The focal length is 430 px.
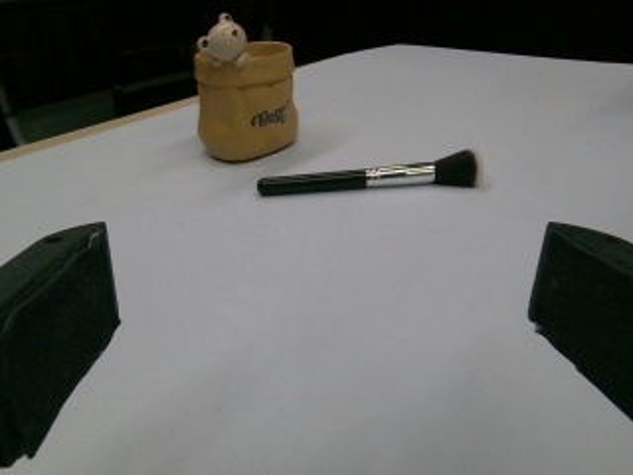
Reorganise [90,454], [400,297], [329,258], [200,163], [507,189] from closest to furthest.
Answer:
[90,454] → [400,297] → [329,258] → [507,189] → [200,163]

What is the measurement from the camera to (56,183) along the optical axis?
327 millimetres

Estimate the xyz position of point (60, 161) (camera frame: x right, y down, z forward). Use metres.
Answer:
(-0.227, -0.067, 0.366)

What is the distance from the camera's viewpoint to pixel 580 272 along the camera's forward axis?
0.08 meters

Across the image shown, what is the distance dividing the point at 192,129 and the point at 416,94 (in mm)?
245

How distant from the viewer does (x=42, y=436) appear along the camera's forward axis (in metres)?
0.07

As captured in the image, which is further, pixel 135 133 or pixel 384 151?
pixel 135 133

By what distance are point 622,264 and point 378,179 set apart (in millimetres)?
221

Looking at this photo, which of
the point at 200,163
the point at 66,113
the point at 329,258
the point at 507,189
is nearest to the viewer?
the point at 329,258

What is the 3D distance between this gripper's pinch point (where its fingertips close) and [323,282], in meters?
0.11

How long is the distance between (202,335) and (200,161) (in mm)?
199

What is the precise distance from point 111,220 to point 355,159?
185 millimetres

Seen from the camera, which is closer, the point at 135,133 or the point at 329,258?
the point at 329,258

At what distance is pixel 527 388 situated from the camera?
0.532ft

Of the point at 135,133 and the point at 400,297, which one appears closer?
the point at 400,297

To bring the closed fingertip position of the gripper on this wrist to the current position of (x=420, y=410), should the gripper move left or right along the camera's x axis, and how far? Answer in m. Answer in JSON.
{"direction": "right", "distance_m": 0.033}

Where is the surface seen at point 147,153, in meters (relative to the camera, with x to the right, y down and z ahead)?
(-0.150, -0.075, 0.372)

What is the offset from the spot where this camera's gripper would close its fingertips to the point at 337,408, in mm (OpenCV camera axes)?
(4, 60, 45)

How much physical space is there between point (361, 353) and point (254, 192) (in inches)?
6.21

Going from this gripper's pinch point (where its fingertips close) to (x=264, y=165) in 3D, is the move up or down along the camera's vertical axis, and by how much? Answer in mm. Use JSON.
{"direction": "up", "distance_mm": 59}

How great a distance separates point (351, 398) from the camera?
6.29 inches

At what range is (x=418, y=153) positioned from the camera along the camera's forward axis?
1.137 ft

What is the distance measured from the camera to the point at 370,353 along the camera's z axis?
17.8 centimetres

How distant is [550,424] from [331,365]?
79 millimetres

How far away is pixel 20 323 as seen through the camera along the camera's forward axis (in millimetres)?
60

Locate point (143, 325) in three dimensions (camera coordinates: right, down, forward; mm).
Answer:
(-80, 41, 194)

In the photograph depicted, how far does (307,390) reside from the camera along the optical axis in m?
0.16
